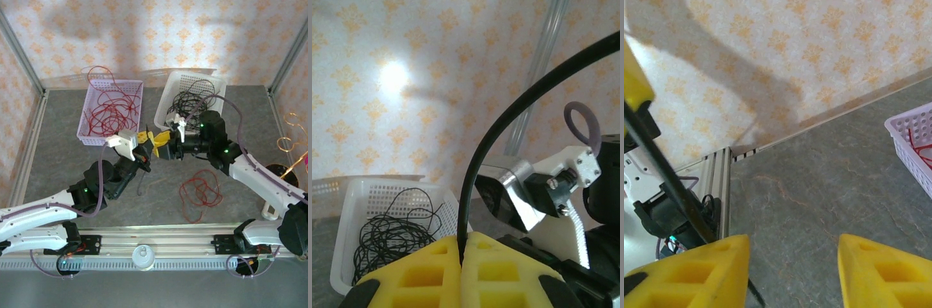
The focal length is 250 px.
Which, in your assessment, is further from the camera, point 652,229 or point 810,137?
point 810,137

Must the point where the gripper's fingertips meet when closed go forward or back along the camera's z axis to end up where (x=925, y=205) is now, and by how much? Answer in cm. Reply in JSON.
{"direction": "forward", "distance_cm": 28.3}

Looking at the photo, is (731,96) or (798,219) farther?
(731,96)

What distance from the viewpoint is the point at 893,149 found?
49.1 cm

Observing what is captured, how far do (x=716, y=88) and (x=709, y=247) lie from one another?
633 mm

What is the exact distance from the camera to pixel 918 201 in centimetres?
38.7

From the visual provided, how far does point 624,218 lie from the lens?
0.698 m

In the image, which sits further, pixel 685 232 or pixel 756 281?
pixel 685 232

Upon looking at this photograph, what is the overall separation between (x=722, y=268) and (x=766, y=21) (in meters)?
0.622

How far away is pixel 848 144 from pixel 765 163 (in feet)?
0.678

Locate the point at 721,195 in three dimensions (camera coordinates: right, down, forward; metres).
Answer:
(-0.131, 0.097, 0.598)

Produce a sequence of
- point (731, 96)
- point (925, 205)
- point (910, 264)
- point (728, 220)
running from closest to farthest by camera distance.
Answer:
point (910, 264)
point (925, 205)
point (728, 220)
point (731, 96)

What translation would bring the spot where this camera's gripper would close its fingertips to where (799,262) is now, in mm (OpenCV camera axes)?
(28, 136, 300)

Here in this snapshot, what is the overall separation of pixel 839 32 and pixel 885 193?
424 mm

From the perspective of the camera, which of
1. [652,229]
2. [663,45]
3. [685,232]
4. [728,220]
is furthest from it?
[663,45]

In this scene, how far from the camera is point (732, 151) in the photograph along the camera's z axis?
77.8cm

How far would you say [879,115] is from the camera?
1.952 feet

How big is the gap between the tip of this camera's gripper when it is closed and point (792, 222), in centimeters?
37.6

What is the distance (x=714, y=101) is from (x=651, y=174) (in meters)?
0.321

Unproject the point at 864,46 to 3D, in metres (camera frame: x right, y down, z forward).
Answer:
(0.230, -0.284, 0.645)

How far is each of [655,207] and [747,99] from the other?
1.254 feet

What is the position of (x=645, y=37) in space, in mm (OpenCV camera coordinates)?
(-297, -264, 579)

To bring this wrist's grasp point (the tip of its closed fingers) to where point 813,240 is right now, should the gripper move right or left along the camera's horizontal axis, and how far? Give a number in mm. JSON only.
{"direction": "right", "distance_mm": 53}

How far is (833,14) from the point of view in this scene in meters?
0.594

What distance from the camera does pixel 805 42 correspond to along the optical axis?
0.622 meters

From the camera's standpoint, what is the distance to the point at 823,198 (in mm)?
471

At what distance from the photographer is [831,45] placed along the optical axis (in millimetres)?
635
